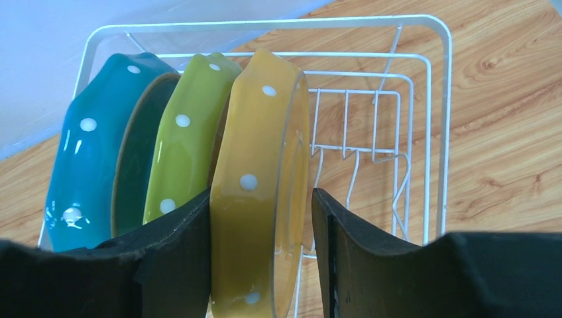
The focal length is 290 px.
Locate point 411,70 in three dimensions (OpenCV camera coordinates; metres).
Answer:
(0.148, -0.096, 0.313)

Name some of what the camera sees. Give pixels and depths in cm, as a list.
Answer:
- yellow plate (258, 179): 11.7 cm

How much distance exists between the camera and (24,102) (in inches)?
13.01

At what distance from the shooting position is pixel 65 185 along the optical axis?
5.44 inches

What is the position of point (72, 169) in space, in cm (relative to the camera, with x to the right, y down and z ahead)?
(-10.2, 0.6, 14.0)

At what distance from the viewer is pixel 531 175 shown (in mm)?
270

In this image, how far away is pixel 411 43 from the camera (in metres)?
0.320

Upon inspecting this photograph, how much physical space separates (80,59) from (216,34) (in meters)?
0.150

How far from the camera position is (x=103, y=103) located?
0.504 ft

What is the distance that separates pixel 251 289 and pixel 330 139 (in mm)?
222

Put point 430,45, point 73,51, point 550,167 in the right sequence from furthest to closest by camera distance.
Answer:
point 430,45, point 73,51, point 550,167

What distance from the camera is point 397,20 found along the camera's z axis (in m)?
0.202

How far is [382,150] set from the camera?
0.979 feet

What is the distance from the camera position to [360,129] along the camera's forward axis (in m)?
0.312

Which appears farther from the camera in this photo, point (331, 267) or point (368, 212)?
point (368, 212)

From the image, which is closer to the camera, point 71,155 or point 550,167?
point 71,155

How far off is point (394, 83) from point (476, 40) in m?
0.098

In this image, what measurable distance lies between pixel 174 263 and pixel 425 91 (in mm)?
310
